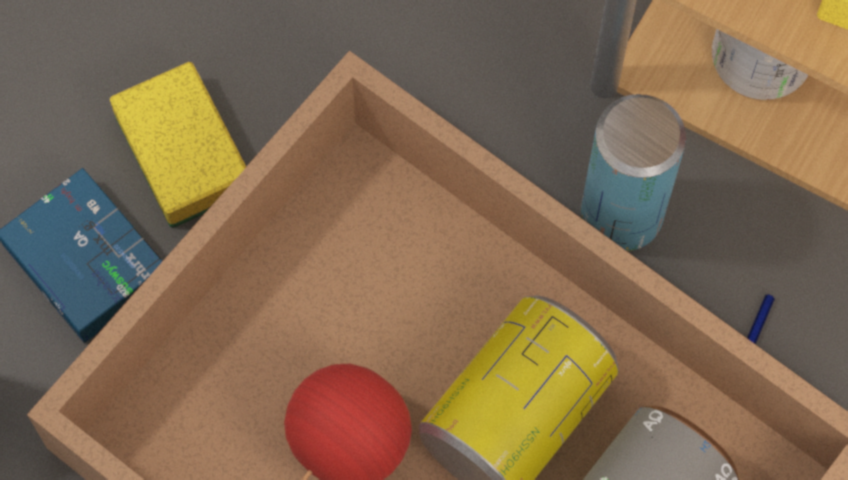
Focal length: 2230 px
Input: What's the camera's distance to the box at <80, 253>?
Output: 4.6ft from the camera.
Input: The can at <633, 169> — depth?
Output: The can at <633, 169> sits about 4.3ft away.
Input: I'm wondering how far the box at <80, 253> is from the can at <633, 169>.
Output: ~1.2ft
Input: How far are the spot at <361, 200> and the spot at <505, 282> from each other?
Output: 0.4ft or so.
Input: Find the distance between the spot at <247, 146> and the camera.
Output: I'd estimate 4.8ft.
Input: What's the depth to the spot at <505, 282>?
Output: The depth is 4.6ft.
Input: Is the spot at <66, 191> in excess of 6ft from the lens?
Output: no
